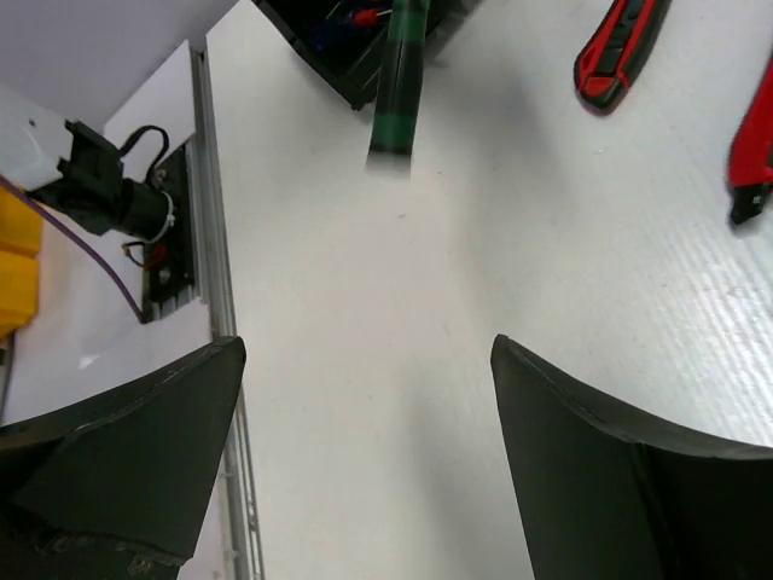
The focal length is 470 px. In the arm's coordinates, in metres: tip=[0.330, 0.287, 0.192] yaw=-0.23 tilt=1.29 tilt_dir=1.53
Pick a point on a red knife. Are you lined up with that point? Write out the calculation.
Red knife: at (612, 57)
Where the gripper would land, going straight down: (532, 406)
Gap right in the image ≈ 0.080 m
Gap up in the image ≈ 0.210 m
Image right, in the arm's axes = (cos(yaw), sin(yaw)) = (cos(-0.23), sin(-0.23)) = (0.974, -0.228)
Image up, in the arm's axes = (-sin(yaw), cos(yaw)) = (0.228, 0.974)
Move = gap right · image right + gap up · image up = 0.080 · (0.974, -0.228) + 0.210 · (0.228, 0.974) = (0.126, 0.186) m
New position = tip + move = (0.330, 0.287) + (0.126, 0.186) = (0.456, 0.473) m
Length of the move = √(0.126² + 0.186²) = 0.225 m
Lined up (within 0.02 m)? 0.225 ≥ 0.02, so no
